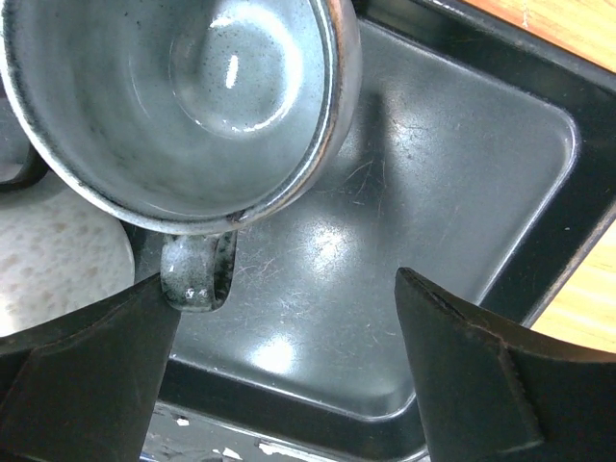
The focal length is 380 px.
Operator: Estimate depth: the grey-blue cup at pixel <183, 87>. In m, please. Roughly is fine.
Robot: I'd say 0.16 metres.
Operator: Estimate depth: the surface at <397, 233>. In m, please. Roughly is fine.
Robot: I'd say 0.19 metres.
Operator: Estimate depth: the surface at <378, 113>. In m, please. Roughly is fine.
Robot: I'd say 0.17 metres.
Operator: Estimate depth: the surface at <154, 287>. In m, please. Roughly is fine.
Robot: I'd say 0.12 metres.
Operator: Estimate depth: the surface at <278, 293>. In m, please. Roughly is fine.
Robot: I'd say 0.21 metres.
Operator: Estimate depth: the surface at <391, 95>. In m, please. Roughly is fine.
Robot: I'd say 0.17 metres.
